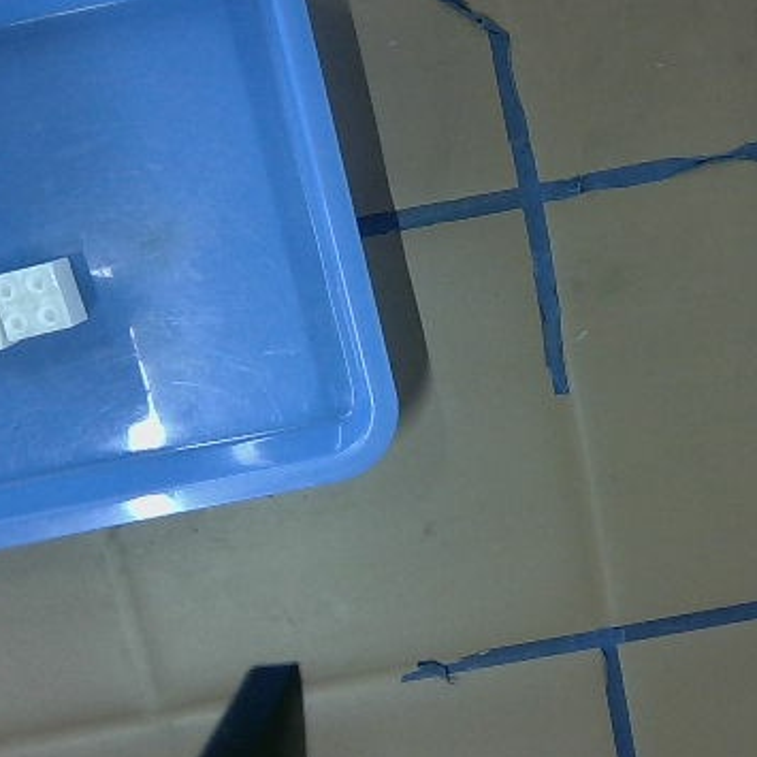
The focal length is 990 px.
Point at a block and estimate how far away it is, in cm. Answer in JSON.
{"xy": [37, 297], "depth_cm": 46.8}
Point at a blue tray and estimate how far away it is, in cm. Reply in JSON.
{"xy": [103, 101], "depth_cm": 46.8}
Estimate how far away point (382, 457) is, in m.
0.508
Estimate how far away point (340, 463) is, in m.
0.475
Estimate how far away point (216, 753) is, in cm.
11.9
